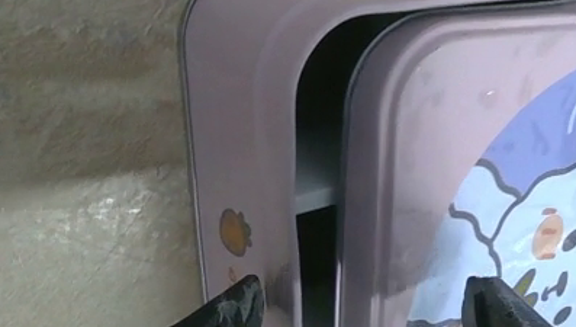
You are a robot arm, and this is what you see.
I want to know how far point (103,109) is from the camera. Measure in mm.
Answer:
167mm
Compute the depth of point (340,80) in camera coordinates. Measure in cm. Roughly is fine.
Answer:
13cm
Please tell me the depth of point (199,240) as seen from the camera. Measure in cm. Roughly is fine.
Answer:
19cm
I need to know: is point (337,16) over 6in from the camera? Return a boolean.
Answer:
false
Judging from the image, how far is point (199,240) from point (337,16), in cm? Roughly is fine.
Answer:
9cm
